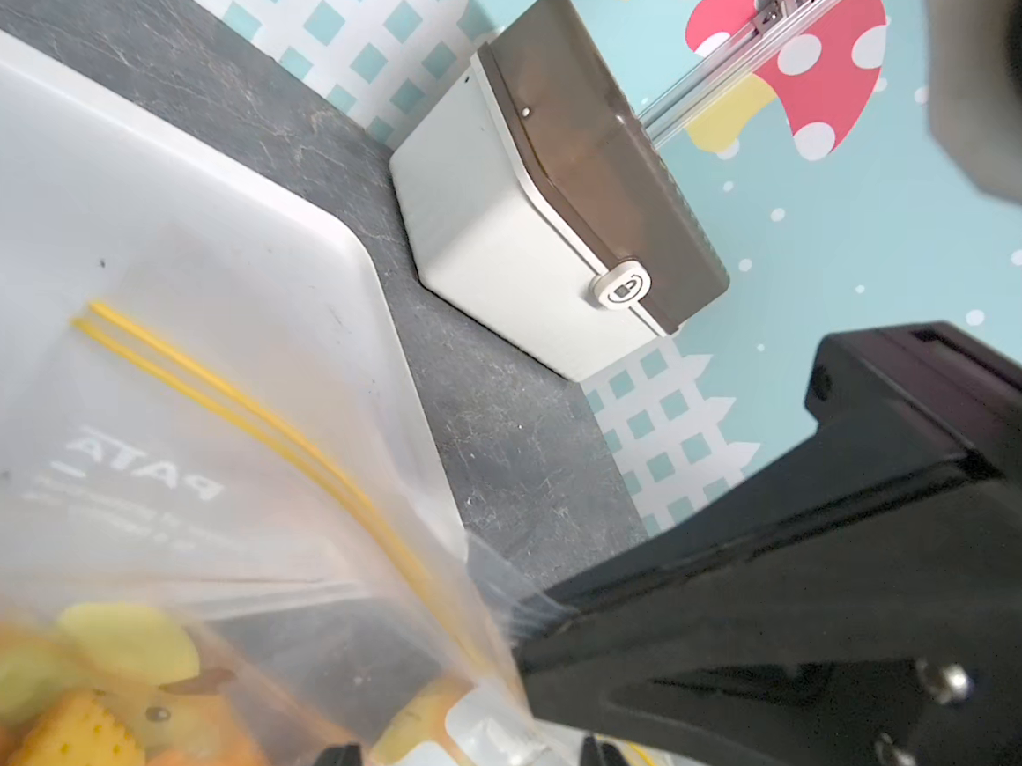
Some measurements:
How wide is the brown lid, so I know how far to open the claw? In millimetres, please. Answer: 90 mm.
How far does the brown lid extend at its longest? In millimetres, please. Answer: 333 mm.
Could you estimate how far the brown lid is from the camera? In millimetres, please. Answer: 464 mm.
